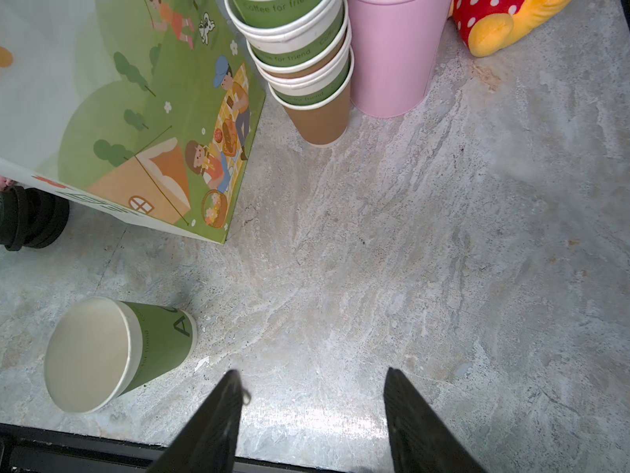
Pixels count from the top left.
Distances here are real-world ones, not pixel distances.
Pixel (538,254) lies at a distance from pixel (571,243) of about 3.1 cm.
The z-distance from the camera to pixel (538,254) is 26.8 cm.
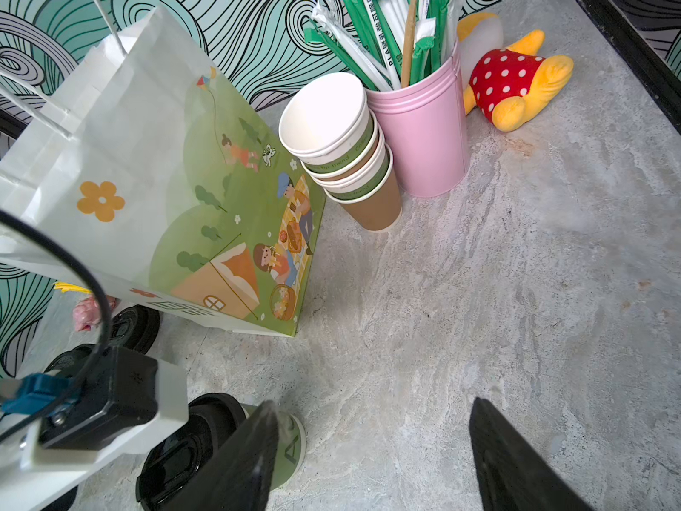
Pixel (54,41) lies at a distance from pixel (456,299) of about 85.0 cm.
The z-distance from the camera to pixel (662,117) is 28.1 cm.
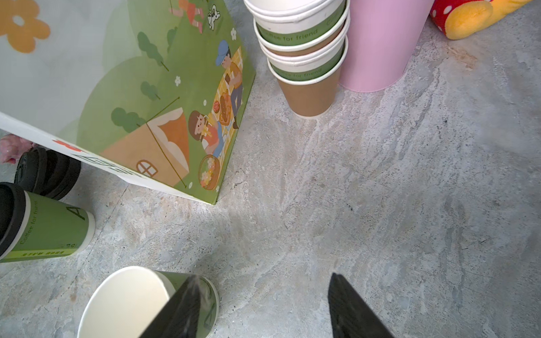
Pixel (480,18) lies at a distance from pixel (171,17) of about 32.0 cm.
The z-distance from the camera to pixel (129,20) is 15.4 cm.
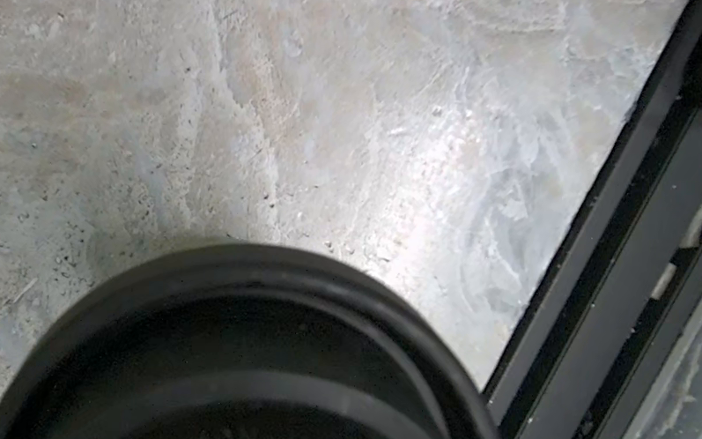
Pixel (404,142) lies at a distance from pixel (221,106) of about 6.7 cm.
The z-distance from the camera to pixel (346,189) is 21.9 cm.
